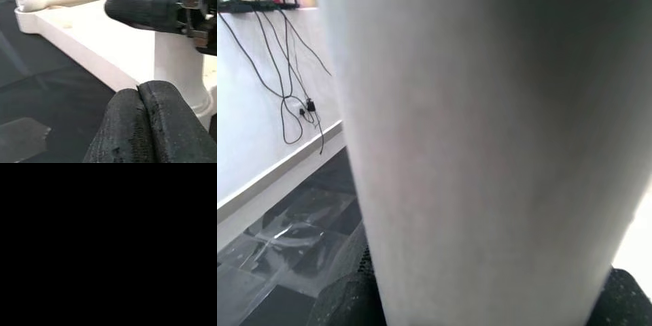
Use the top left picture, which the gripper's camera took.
Which one is farther, camera-wise: the surface at <149, 104> or the surface at <195, 78>? Tell me briefly.
I think the surface at <195, 78>.

what is distance between the surface at <61, 16> and the surface at <64, 116>
Measure in centimetres. Tell me briefly.
20.9 cm

What is the true 3D distance from the surface at <58, 31> to the surface at <125, 15>, in centimetres? Tell me briefly.
roughly 21.0 cm

How far is the surface at <125, 15> from where the picture was taken, in centimetres? Tell me briefly.
Approximately 19.6 cm.

What is the Euclidean distance between the surface at <195, 78> and the surface at <149, 104>, in centimetres? Tell me briefly.
Straight line: 13.8 cm.

